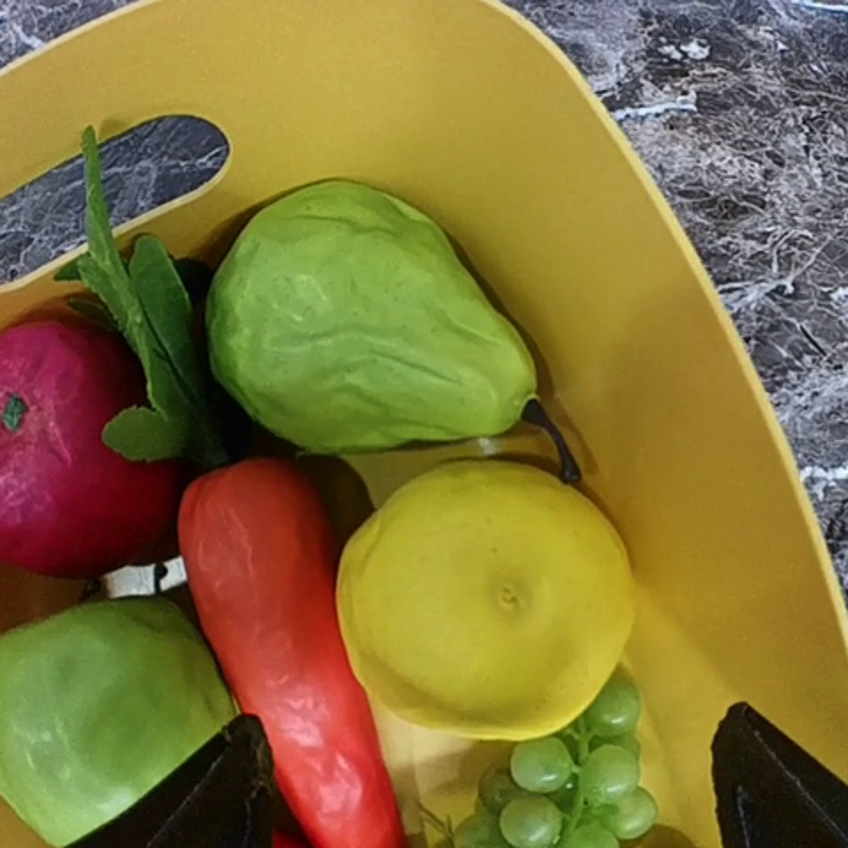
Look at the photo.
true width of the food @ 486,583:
7 cm.
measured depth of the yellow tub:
12 cm.
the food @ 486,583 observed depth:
12 cm.
